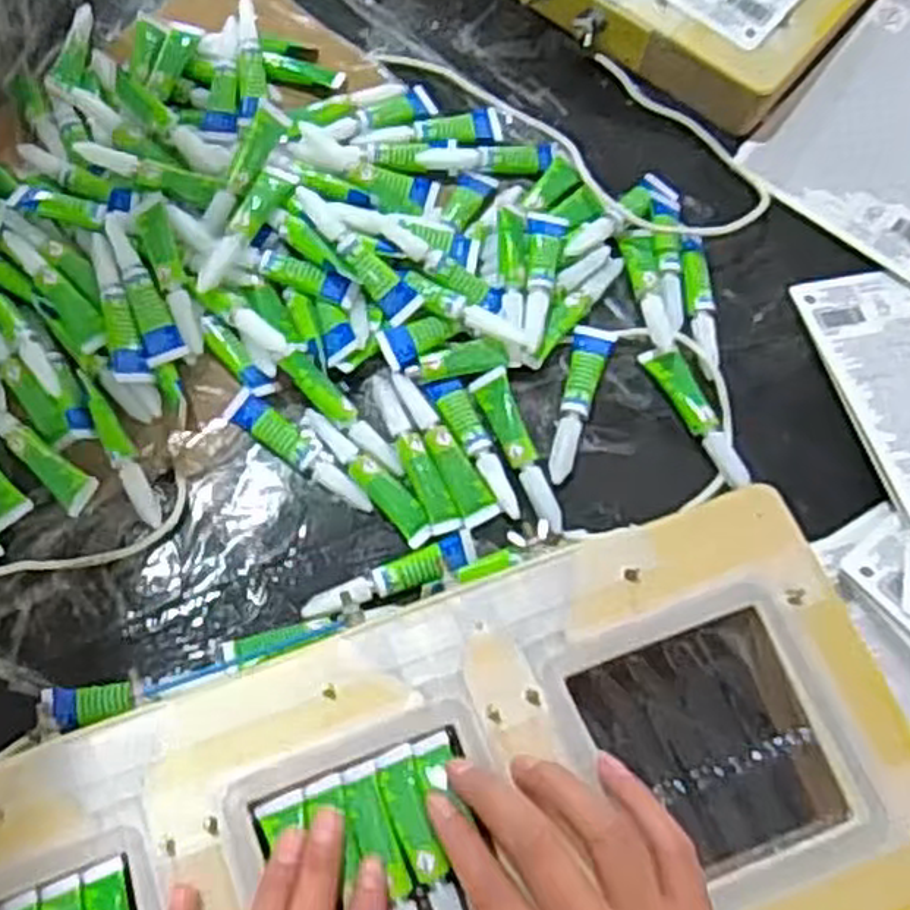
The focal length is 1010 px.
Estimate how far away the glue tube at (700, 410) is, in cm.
48.2
